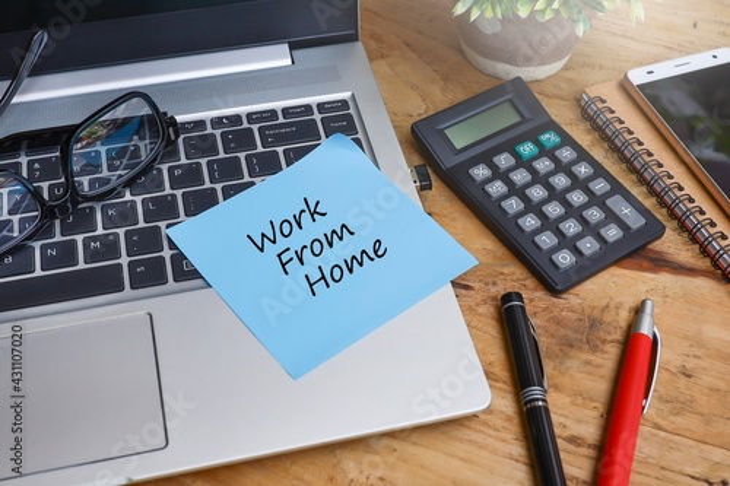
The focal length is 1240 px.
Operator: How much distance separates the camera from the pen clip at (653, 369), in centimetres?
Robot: 54.8 cm.
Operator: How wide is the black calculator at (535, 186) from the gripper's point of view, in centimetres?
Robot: 5.8 cm.
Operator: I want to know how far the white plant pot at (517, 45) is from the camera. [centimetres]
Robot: 63.4 cm.
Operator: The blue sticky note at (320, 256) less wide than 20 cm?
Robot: Yes.
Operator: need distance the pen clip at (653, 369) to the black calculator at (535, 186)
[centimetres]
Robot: 10.3 cm.
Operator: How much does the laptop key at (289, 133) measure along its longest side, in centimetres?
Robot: 2.9 cm.
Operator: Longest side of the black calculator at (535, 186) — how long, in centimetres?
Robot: 11.0 cm.
